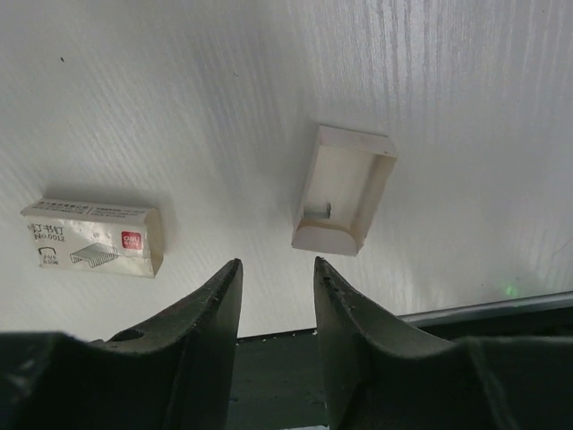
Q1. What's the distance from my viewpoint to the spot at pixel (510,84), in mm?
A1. About 125 millimetres

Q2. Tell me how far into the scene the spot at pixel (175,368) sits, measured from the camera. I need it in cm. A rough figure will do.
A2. About 5 centimetres

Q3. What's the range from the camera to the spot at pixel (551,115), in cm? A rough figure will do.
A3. About 13 centimetres

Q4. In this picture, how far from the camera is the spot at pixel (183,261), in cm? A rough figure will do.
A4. About 18 centimetres

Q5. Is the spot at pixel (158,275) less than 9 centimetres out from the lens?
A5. No

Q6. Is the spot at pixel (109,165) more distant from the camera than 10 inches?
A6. No

